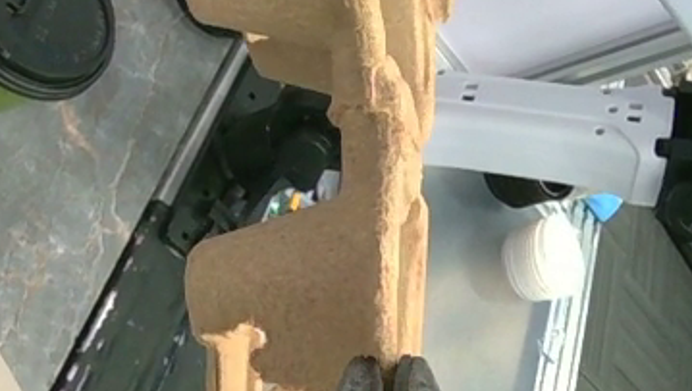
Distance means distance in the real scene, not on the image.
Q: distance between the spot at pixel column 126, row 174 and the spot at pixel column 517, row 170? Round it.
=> Straight line: 0.27 metres.
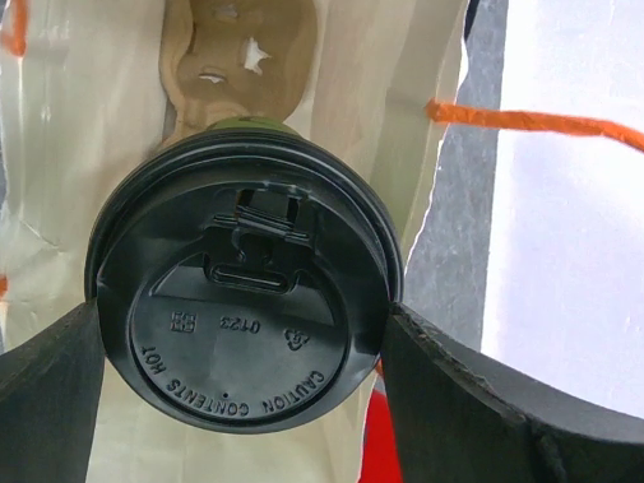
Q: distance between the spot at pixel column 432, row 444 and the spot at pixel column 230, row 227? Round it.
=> Straight line: 0.06 metres.
